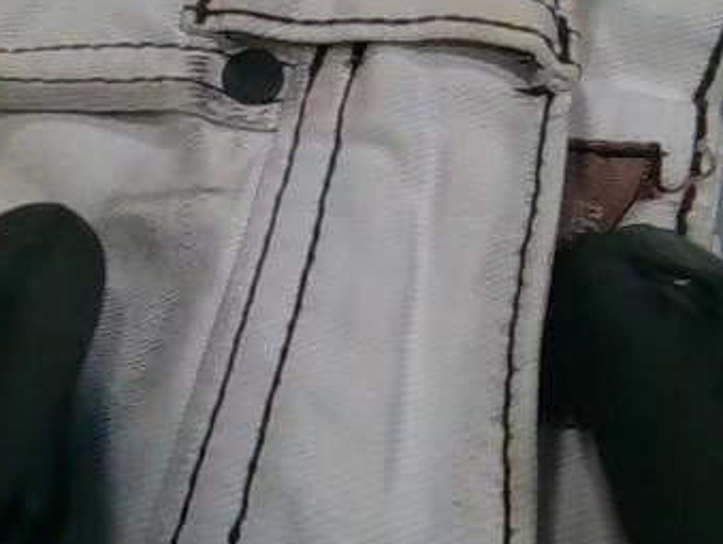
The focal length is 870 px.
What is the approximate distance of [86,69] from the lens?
105 mm

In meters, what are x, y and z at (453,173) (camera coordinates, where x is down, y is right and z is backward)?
(-0.011, 0.010, -0.097)

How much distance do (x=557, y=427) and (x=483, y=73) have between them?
0.040 meters

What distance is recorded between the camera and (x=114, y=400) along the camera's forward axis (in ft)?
0.284

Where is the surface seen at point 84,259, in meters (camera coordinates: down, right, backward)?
(-0.001, -0.030, -0.092)

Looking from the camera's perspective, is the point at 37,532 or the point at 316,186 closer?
the point at 37,532

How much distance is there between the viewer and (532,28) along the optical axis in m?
0.102

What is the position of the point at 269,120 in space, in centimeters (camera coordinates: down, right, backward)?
(-1.9, -1.1, -10.7)

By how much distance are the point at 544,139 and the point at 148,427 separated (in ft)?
0.170

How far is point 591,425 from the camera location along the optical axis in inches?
3.30

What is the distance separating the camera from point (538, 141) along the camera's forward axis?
0.097 meters

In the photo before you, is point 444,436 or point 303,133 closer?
point 444,436

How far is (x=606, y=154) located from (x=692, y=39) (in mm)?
18

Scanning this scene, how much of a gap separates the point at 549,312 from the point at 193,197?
4.2 cm

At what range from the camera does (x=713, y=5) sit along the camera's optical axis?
4.42 inches

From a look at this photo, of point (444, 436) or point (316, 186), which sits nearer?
point (444, 436)

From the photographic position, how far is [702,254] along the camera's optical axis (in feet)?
0.299

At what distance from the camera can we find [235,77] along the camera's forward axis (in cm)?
10.2

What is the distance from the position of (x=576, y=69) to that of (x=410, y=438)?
49 mm

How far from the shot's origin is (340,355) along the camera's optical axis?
0.305 ft

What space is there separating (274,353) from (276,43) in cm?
3.8
